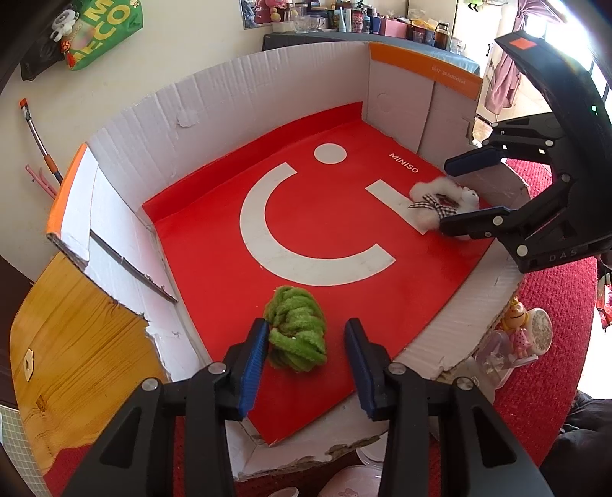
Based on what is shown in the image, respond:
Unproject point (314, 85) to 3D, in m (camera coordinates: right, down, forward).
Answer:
(0.007, -0.174, 0.177)

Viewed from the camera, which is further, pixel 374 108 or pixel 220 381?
pixel 374 108

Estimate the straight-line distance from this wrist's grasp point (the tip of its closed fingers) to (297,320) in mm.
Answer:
23

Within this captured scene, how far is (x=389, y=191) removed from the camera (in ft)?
0.613

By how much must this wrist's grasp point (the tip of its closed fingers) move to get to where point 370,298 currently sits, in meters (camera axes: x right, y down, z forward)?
(0.040, -0.014, 0.011)

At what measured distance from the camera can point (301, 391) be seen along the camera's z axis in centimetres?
11.7

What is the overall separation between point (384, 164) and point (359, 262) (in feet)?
0.378

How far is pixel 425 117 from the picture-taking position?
0.175 metres

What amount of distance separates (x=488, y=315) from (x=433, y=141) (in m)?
0.183

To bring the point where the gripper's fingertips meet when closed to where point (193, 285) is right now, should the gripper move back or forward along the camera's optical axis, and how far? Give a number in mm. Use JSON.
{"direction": "forward", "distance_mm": 24}

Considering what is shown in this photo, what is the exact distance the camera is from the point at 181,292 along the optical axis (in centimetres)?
15.2

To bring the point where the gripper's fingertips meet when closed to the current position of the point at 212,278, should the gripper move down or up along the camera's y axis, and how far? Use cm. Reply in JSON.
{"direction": "up", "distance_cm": 2.5}

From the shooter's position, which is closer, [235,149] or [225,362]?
[225,362]

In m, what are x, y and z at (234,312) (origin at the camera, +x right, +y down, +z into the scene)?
(-0.046, 0.030, 0.144)

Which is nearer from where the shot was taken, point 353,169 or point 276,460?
point 276,460

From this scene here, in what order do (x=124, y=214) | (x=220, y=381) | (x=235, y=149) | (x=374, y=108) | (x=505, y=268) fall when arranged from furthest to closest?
(x=374, y=108) > (x=235, y=149) > (x=124, y=214) > (x=505, y=268) > (x=220, y=381)

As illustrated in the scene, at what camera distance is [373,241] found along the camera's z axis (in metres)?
0.163

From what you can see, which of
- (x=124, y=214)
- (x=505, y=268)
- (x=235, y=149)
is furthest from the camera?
(x=235, y=149)

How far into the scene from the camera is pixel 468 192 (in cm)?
15.1

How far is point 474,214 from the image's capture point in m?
0.122

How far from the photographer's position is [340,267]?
6.08 inches

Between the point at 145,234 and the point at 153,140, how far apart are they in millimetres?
75

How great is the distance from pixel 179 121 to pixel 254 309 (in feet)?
0.501

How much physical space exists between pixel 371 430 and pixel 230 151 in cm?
22.1

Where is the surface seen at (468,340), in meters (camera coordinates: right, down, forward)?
(0.078, 0.036, 0.090)

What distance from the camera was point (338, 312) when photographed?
139mm

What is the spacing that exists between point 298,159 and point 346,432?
21.8 cm
